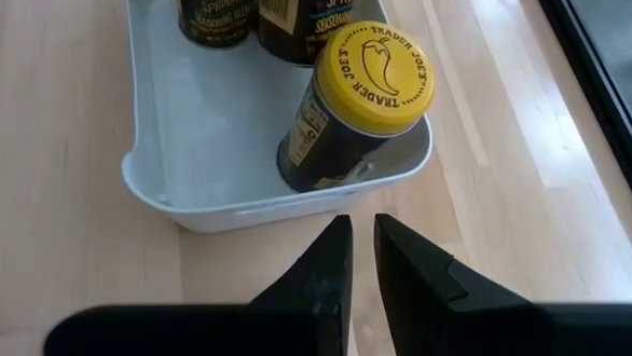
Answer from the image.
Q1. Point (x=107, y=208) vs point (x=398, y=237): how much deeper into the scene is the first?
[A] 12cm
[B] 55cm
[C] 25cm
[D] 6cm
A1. A

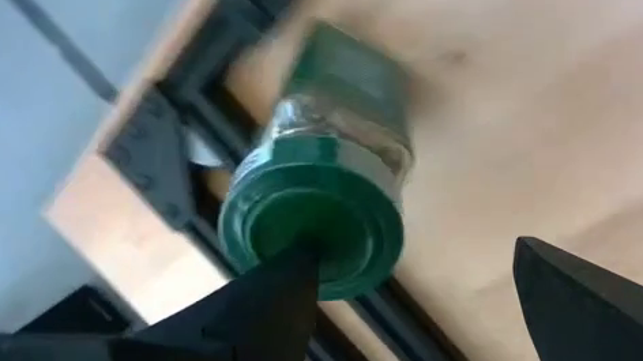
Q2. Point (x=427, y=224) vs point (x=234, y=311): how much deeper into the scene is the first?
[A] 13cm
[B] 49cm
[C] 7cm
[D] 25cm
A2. A

